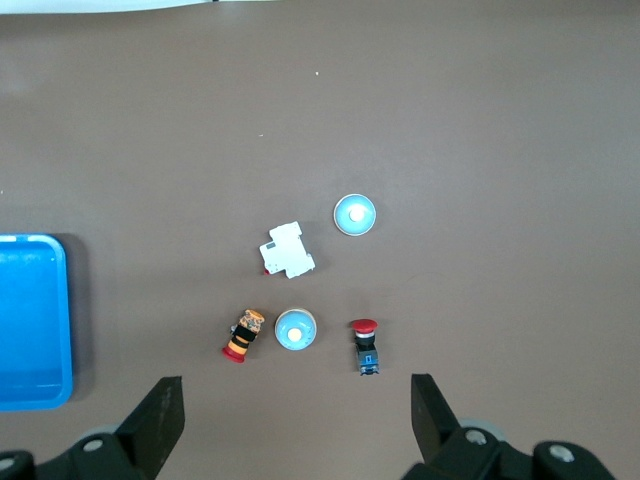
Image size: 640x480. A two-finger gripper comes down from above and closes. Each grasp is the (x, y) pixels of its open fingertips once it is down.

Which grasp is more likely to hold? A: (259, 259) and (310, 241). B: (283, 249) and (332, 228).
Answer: A

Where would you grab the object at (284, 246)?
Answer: [[259, 261], [309, 242]]

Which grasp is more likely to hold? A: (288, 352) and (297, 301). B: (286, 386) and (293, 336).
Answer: A

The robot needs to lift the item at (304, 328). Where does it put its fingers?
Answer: [[270, 324], [322, 331]]

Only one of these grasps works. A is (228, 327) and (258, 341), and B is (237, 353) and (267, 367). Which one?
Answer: A

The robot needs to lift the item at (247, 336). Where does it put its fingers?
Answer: [[227, 323], [261, 340]]

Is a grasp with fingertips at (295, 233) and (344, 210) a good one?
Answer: No

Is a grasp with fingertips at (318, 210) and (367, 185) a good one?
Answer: No

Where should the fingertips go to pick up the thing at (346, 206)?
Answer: [[350, 189], [357, 241]]

